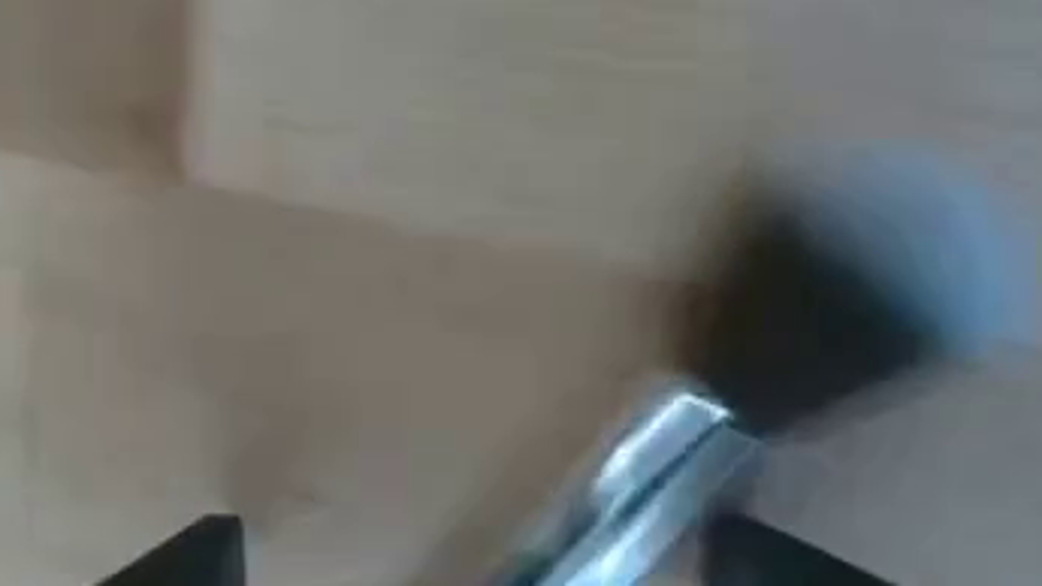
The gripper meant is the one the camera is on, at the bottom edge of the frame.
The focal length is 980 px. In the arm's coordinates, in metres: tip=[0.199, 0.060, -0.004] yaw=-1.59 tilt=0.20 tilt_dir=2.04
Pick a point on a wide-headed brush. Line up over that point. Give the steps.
Wide-headed brush: at (605, 560)
Spot straight below the gripper: (501, 553)
Gap right in the image ≈ 0.011 m
Gap up in the image ≈ 0.001 m
Image right, in the arm's axes = (cos(yaw), sin(yaw)) = (cos(-1.59), sin(-1.59)) = (-0.019, -1.000)
Image up, in the arm's axes = (-sin(yaw), cos(yaw)) = (1.000, -0.019)
Move = gap right * image right + gap up * image up = 0.011 * (-0.019, -1.000) + 0.001 * (1.000, -0.019) = (0.001, -0.011) m
Goal = tip + move = (0.199, 0.060) + (0.001, -0.011) = (0.200, 0.049) m
Distance to move = sqrt(0.001^2 + (-0.011)^2) = 0.011 m
Lined up before the move (within 0.02 m)? 0.011 < 0.02, so yes
